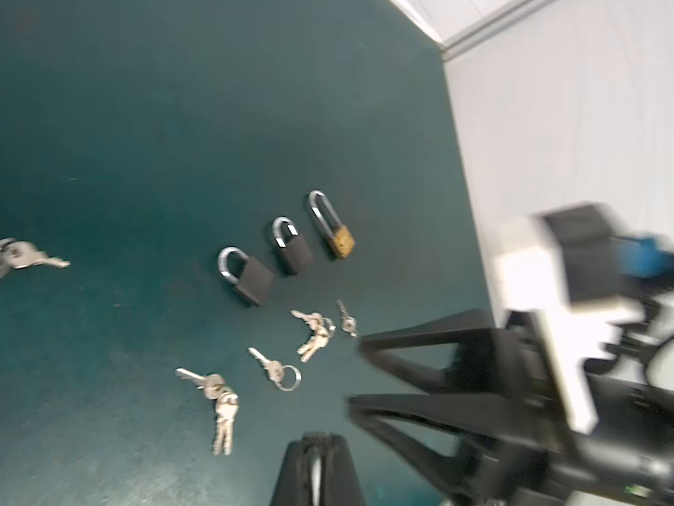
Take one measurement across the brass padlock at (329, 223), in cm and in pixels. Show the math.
Physical size ~ 7.5 cm
Edges: (310, 192), (348, 254)
Size in pixels = sqrt((348 - 310)**2 + (254 - 192)**2) = 73 px
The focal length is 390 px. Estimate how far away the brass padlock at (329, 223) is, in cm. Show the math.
Depth = focal length * physical size / size in pixels = 390 * 7.5 / 73 = 40.1 cm
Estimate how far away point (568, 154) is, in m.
0.70
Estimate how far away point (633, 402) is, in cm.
19.6
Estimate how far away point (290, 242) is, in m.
0.36
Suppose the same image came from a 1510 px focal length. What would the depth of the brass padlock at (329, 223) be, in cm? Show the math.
Depth = focal length * physical size / size in pixels = 1510 * 7.5 / 73 = 155.1 cm
